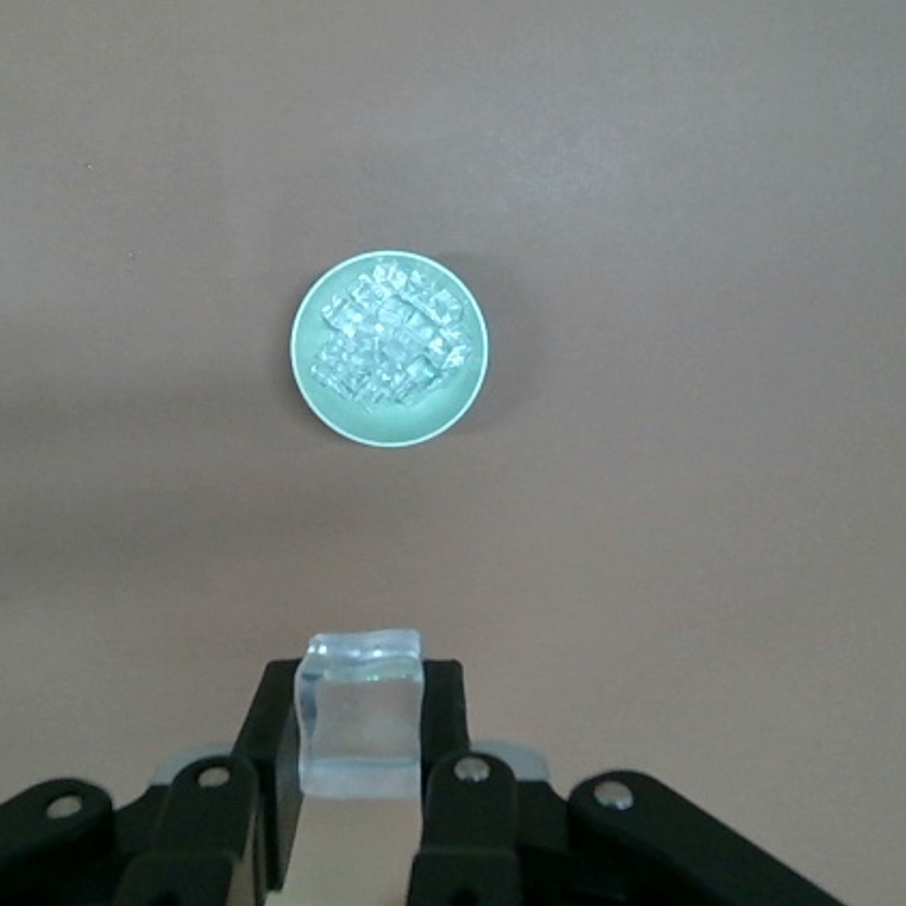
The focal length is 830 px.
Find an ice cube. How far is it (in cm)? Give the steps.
Position in the image: (361, 711)
Edges: (359, 634), (359, 797)
Size in the image = 797 - 634 = 163 px
Actual size ≈ 2.8 cm
Distance = focal length * actual size / size in the image = 830 * 2.8 / 163 = 14.3 cm
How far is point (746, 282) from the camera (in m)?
0.608
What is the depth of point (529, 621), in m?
0.658
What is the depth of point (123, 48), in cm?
58.2
